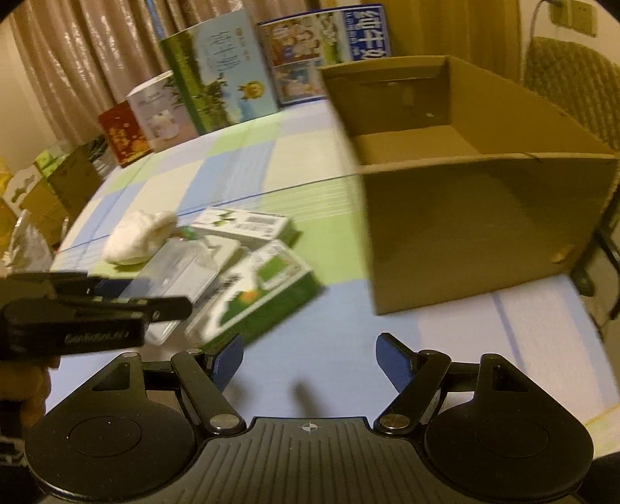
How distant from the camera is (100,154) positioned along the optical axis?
1.209m

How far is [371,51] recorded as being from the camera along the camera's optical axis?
50.6 cm

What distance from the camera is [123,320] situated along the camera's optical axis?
0.128 metres

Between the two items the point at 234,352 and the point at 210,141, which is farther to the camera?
the point at 210,141

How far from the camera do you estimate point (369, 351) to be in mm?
209

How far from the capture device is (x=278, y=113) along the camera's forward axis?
23.61 inches

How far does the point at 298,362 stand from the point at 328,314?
0.157ft

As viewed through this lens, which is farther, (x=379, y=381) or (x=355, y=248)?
(x=355, y=248)

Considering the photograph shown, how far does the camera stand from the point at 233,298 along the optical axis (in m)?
0.229

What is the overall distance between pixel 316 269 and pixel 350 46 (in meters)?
0.546

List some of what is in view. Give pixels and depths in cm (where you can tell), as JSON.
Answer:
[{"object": "green carton", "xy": [267, 295], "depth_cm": 22.8}, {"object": "wicker chair", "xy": [574, 78]}, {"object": "white carton", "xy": [244, 227], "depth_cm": 30.3}, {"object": "desk", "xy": [341, 349], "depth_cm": 21.6}, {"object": "cardboard box", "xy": [477, 202], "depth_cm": 14.5}]

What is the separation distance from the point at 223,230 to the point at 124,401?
26.9 centimetres

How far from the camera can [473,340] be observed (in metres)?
0.192

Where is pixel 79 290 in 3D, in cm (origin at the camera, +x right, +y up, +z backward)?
(-19.1, -1.8, -18.6)

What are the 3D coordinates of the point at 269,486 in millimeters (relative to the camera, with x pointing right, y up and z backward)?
(-7, -38, -39)

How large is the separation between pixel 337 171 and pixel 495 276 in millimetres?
258

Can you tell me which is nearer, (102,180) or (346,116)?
(346,116)

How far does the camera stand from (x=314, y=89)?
0.590 meters
